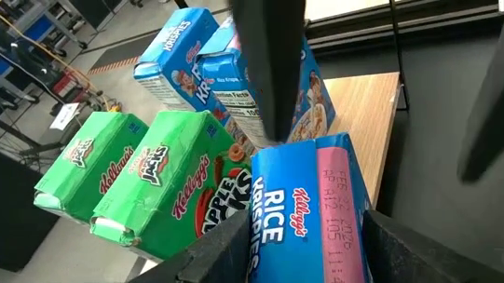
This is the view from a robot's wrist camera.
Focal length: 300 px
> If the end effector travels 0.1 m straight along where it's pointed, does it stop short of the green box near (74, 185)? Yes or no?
no
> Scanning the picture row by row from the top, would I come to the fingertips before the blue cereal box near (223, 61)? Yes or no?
No.
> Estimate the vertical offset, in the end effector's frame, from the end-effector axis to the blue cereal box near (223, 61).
It's 0.055 m up.
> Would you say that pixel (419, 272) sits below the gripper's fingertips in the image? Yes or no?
Yes.
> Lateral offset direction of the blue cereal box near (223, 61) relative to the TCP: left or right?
Should be left.
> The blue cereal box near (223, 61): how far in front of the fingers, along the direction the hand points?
Around 0.098 m to go.
